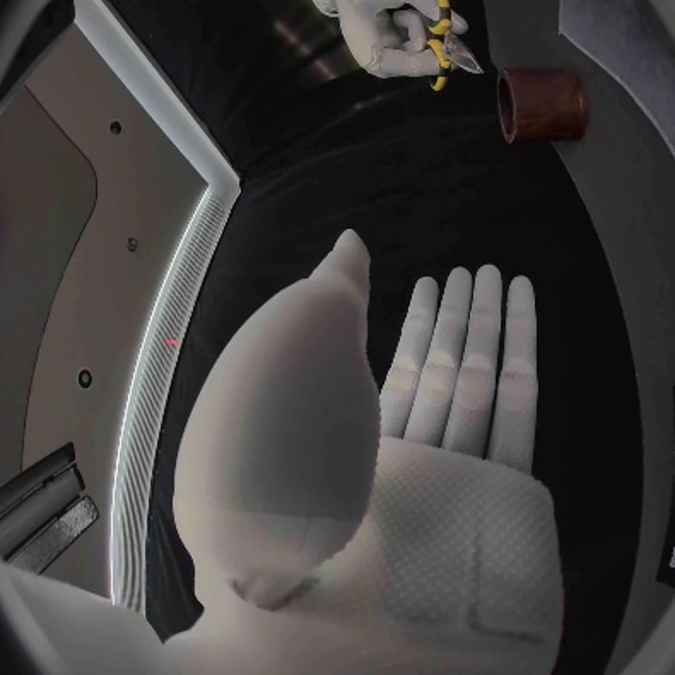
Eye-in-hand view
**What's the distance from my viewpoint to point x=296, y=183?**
113.5 cm

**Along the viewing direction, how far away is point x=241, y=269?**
111.4 cm

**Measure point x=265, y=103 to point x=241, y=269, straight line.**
83.8 cm

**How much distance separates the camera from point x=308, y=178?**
109.2 cm

